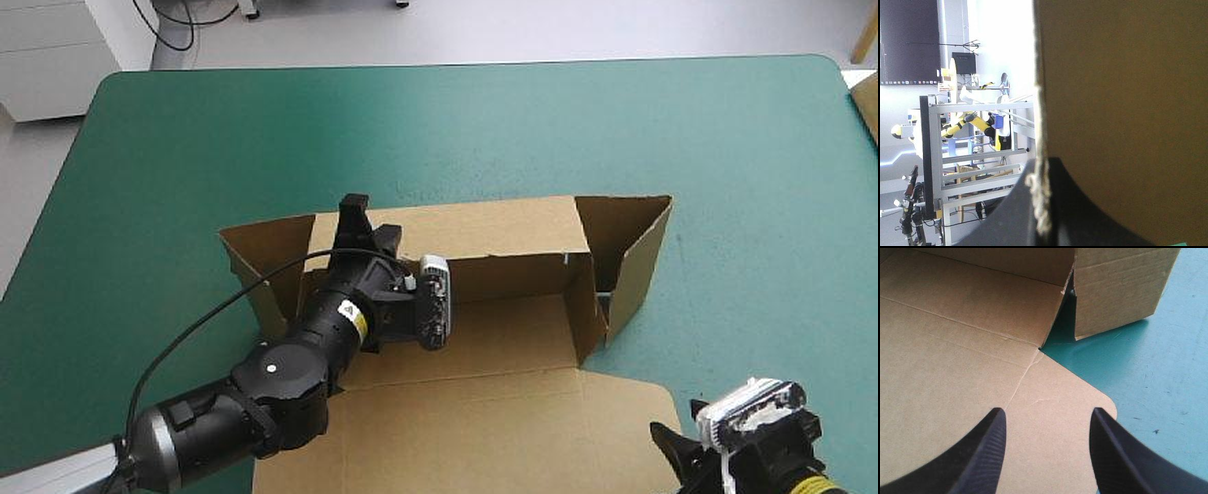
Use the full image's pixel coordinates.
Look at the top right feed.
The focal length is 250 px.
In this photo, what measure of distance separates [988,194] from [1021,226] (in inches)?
81.09

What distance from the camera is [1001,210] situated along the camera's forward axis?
0.08 metres

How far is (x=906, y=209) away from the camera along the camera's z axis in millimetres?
1814

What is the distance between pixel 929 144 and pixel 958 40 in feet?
12.05

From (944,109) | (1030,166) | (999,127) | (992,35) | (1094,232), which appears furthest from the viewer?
(992,35)

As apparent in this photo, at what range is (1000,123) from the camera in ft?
9.79

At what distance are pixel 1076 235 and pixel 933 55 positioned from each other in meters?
5.07

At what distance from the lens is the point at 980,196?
6.361 ft

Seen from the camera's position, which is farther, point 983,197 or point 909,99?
point 909,99

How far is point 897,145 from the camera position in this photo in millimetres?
4454

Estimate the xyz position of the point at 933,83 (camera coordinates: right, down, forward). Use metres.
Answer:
(-1.964, -0.495, 4.643)

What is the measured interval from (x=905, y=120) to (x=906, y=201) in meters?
3.02

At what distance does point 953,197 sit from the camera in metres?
1.90

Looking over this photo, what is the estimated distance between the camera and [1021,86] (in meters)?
2.98

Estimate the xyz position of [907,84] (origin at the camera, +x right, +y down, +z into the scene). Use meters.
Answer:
(-2.362, -0.459, 4.492)

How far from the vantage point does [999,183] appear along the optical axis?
197.6cm

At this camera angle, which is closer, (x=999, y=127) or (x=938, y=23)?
(x=999, y=127)
